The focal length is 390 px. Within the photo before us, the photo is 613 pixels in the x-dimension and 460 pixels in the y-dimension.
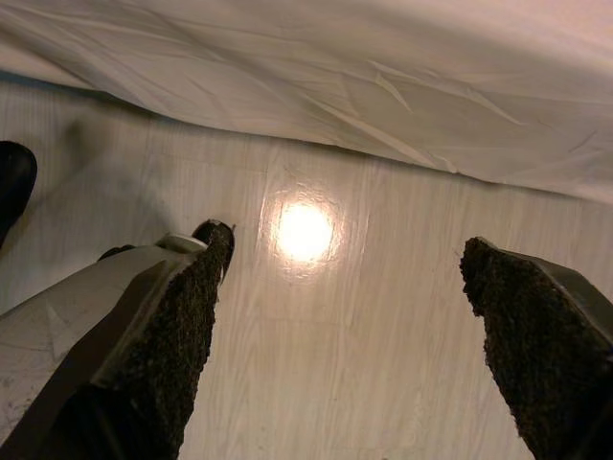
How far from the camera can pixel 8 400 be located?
0.325ft

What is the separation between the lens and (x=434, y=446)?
757 millimetres

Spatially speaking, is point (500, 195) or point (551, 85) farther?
point (500, 195)

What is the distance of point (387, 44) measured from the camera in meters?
0.226

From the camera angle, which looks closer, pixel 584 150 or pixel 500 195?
pixel 584 150

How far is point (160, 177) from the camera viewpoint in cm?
60.7

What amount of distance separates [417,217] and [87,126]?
0.566 meters

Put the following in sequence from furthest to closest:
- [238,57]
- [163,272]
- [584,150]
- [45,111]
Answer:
[45,111] > [584,150] > [238,57] > [163,272]

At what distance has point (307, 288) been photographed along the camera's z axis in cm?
67.5

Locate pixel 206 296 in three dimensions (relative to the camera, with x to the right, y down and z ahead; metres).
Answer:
(-0.025, 0.018, 0.096)

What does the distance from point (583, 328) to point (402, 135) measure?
0.334 metres

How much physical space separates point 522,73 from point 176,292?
10.09 inches

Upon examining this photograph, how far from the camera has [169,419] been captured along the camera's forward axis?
0.072 meters

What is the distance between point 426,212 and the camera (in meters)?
0.705

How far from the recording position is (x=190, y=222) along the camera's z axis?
62.3 centimetres

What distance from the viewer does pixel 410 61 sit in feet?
0.794

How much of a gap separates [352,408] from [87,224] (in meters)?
0.563

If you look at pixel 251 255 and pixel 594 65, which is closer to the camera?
pixel 594 65

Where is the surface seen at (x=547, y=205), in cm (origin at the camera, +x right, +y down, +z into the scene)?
(47.6, -4.1, 75.2)

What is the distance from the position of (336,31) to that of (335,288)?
518 mm

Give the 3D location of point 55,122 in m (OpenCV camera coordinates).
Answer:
(-0.377, -0.157, 0.574)

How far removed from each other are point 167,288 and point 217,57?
0.234 meters

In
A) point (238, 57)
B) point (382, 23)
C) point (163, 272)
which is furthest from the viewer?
point (238, 57)
